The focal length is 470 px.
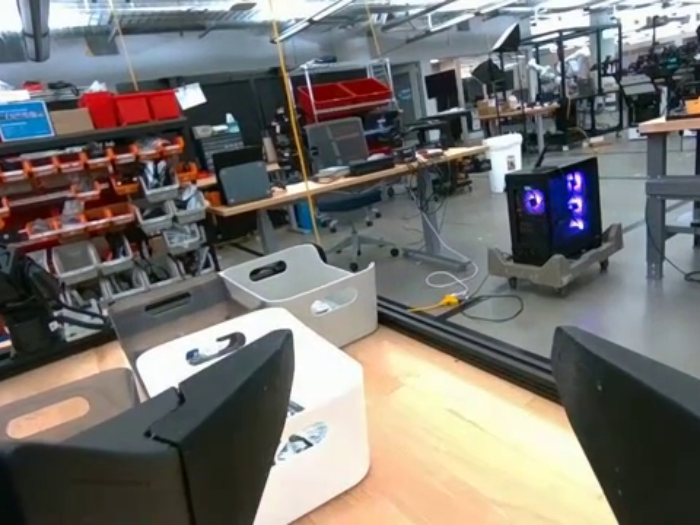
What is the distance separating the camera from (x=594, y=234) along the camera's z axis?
2420 mm

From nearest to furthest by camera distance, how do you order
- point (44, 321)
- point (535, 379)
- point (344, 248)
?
point (535, 379) < point (44, 321) < point (344, 248)

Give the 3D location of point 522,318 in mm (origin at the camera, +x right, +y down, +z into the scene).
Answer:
(779, 252, 2083)

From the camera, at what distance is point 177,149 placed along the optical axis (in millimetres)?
1909

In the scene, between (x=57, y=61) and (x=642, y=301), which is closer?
(x=642, y=301)

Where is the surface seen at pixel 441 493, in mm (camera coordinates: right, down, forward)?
(60, 152, 306)

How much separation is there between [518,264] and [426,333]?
80.00 inches

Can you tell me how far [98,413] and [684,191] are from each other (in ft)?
7.273

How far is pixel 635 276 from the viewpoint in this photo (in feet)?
7.463

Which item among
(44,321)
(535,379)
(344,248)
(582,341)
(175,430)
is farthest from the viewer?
(344,248)

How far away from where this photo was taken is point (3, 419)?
1.708 feet

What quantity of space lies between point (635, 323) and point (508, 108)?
2.872 meters

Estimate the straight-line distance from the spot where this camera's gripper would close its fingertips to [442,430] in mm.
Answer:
288

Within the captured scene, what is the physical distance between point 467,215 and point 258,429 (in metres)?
3.869

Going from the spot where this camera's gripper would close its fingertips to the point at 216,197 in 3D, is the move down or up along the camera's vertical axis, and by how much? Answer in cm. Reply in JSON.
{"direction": "up", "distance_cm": 31.4}

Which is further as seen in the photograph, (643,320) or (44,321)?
(643,320)

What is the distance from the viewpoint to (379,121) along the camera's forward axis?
3.124 m

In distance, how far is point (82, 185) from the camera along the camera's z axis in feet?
5.823

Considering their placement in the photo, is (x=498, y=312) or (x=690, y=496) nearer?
(x=690, y=496)

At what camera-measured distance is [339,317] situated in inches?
20.62

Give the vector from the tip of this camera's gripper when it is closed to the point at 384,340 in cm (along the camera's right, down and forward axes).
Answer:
(2.4, 7.0, 42.9)

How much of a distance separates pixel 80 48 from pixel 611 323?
419.2 centimetres

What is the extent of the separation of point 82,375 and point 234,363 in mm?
632

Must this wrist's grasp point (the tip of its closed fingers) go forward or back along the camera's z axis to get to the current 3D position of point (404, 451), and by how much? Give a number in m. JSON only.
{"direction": "forward", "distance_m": 0.244}

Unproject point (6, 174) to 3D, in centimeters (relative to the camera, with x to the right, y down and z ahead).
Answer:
(-117.4, -30.2, 166.7)

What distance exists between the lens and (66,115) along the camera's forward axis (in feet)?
5.548

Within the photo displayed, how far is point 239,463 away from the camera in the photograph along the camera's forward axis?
0.077 metres
